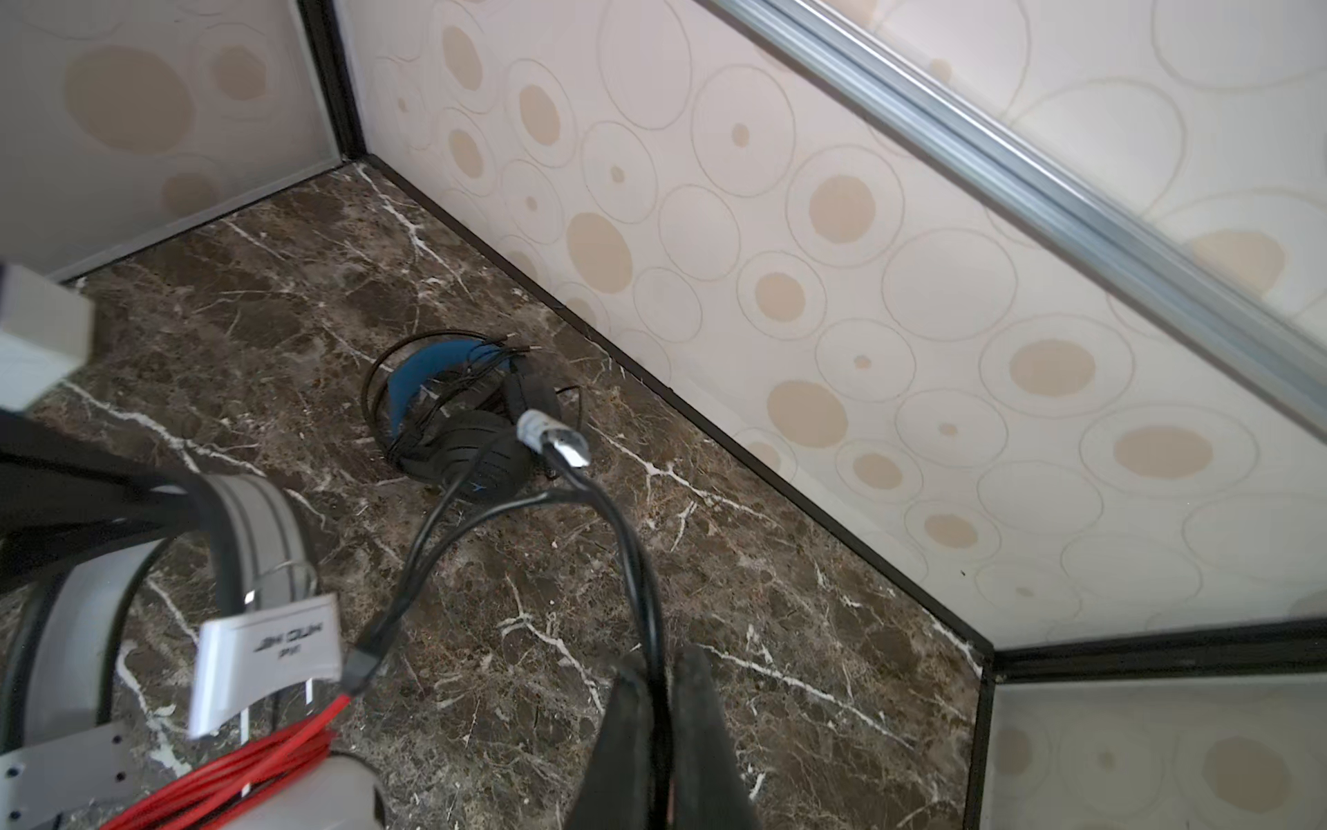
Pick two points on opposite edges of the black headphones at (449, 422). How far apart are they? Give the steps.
Physical size ~ 17.4 cm
Opposite edges: (420, 480), (492, 337)
Size in pixels = sqrt((492 - 420)**2 + (480 - 337)**2) = 160 px
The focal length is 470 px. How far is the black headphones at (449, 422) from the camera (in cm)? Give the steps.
Distance = focal length * physical size / size in pixels = 470 * 17.4 / 160 = 51.1 cm
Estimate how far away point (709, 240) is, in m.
0.52
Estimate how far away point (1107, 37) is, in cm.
27.5
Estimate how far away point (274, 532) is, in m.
0.19
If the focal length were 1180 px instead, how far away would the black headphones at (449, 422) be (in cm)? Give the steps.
Distance = focal length * physical size / size in pixels = 1180 * 17.4 / 160 = 128.3 cm
